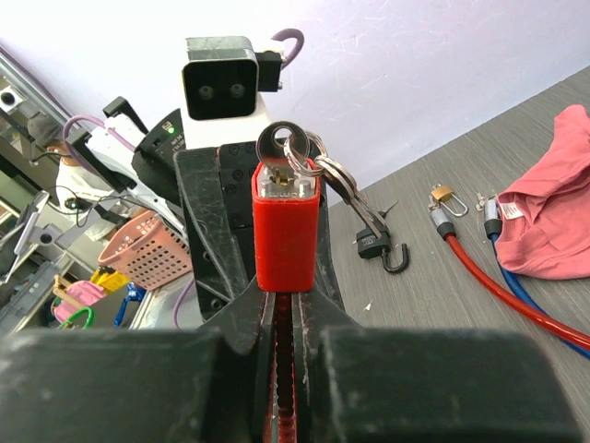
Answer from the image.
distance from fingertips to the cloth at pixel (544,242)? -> 42.5 centimetres
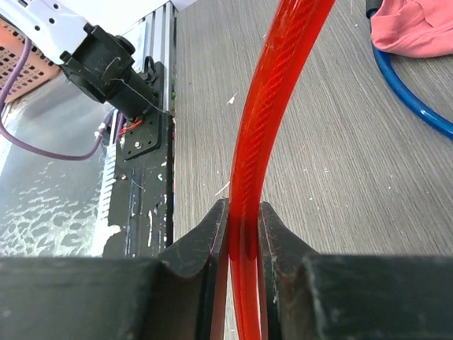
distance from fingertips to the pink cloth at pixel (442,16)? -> 33.3 centimetres
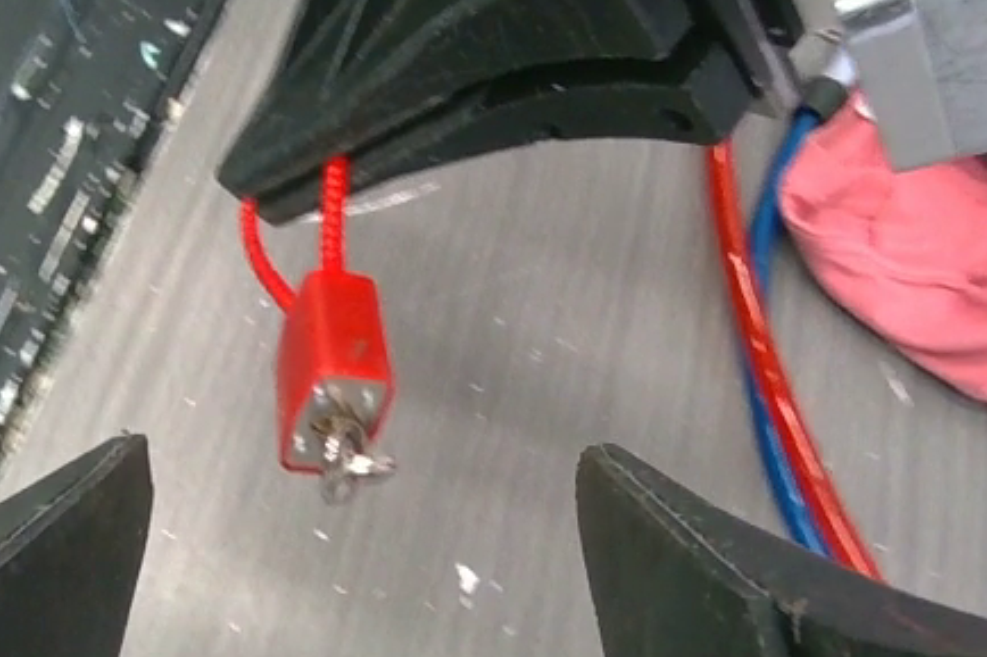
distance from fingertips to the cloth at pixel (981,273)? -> 42.6 centimetres
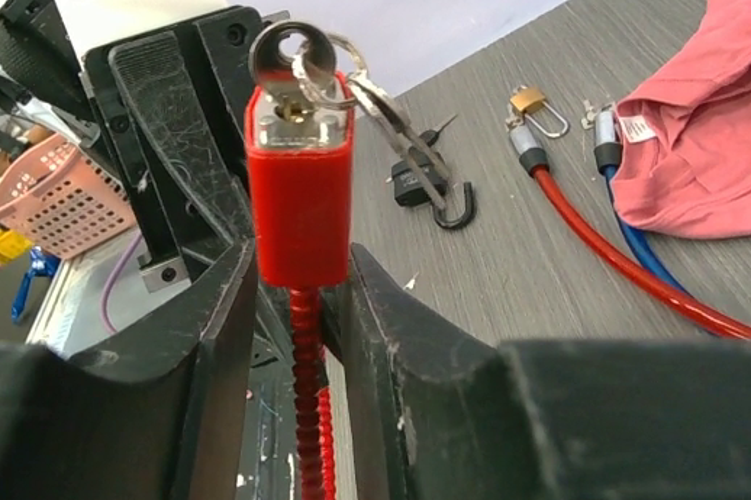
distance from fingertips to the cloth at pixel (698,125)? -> 44.8 centimetres
